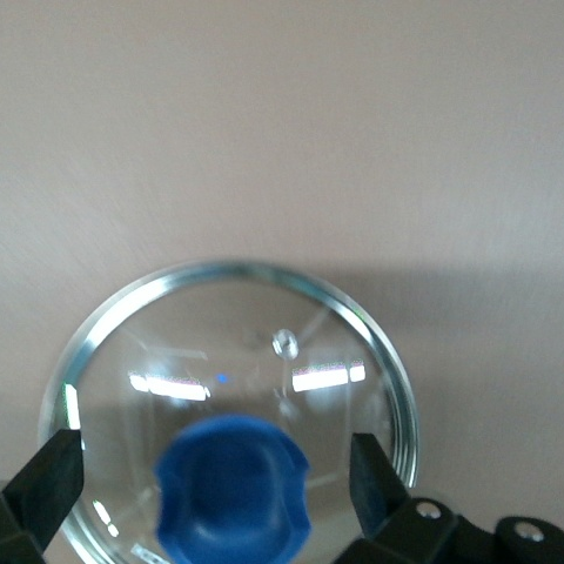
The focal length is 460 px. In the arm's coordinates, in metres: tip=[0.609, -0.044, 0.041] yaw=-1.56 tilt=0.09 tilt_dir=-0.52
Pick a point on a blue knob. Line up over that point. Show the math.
Blue knob: at (230, 475)
Spot straight below the gripper: (217, 459)
Error right in the picture ≈ 0.005 m
Error up in the picture ≈ -0.004 m
Picture right, in the arm's axes = (cos(yaw), sin(yaw)) = (cos(-1.56), sin(-1.56)) = (0.011, -1.000)
Picture up, in the arm's axes = (-sin(yaw), cos(yaw)) = (1.000, 0.011)
Move = error right × picture right + error up × picture up = 0.005 × (0.011, -1.000) + (-0.004) × (1.000, 0.011) = (-0.004, -0.005) m
Target = tip + move = (0.609, -0.044) + (-0.004, -0.005) = (0.605, -0.049) m
Length of the move = √((-0.004)² + (-0.005)²) = 0.006 m
Already lined up (within 0.02 m)? 0.006 < 0.02, so yes
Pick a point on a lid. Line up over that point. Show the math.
Lid: at (199, 343)
Spot straight below the gripper: (217, 459)
Error right in the picture ≈ -0.009 m
Error up in the picture ≈ 0.036 m
Picture right, in the arm's axes = (cos(yaw), sin(yaw)) = (cos(-1.56), sin(-1.56)) = (0.011, -1.000)
Picture up, in the arm's axes = (-sin(yaw), cos(yaw)) = (1.000, 0.011)
Move = error right × picture right + error up × picture up = -0.009 × (0.011, -1.000) + 0.036 × (1.000, 0.011) = (0.036, 0.009) m
Target = tip + move = (0.609, -0.044) + (0.036, 0.009) = (0.645, -0.035) m
Length of the move = √(0.036² + 0.009²) = 0.037 m
Already lined up (within 0.02 m)? 0.037 ≥ 0.02, so no
